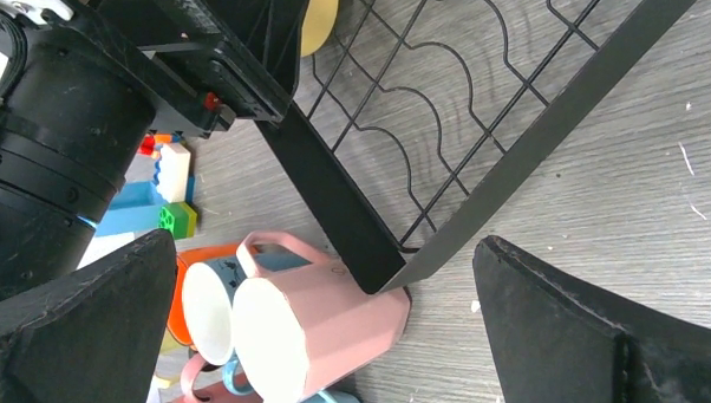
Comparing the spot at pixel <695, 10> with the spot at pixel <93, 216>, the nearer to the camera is the spot at pixel <93, 216>.
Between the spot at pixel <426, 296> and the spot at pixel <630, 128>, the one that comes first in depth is the spot at pixel <630, 128>.
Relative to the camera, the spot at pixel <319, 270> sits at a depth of 355 millimetres.
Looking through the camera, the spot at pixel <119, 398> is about 109 millimetres away.
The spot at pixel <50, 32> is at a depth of 184 millimetres.
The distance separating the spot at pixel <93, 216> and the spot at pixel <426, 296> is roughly 244 millimetres.
